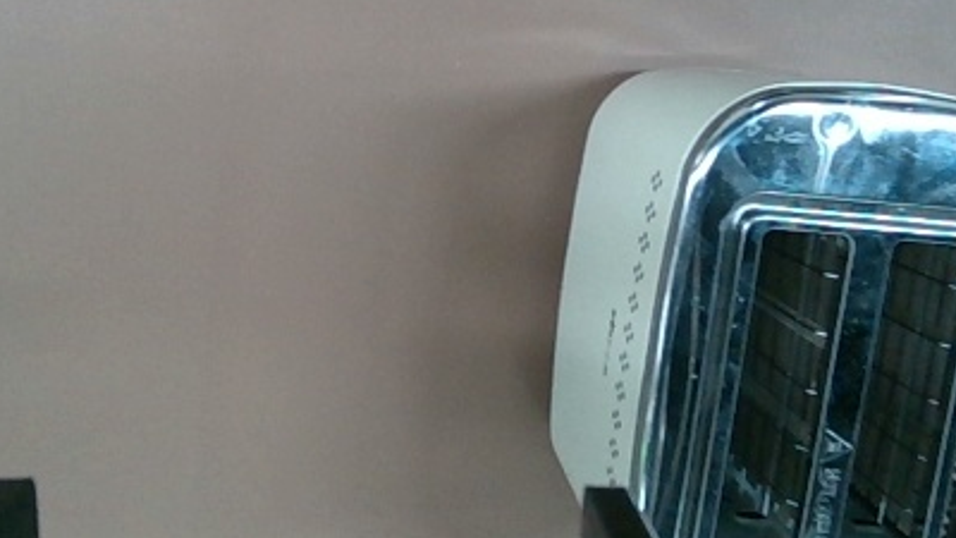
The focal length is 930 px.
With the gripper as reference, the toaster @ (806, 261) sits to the right.
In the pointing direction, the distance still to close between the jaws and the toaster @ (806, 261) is 20.2 cm.
